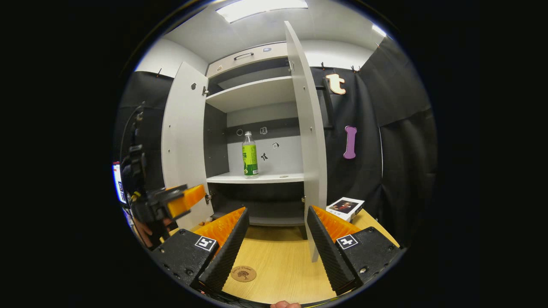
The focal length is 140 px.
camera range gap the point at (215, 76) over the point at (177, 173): 139 mm
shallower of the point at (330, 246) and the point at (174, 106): the point at (330, 246)
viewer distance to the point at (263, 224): 475 mm
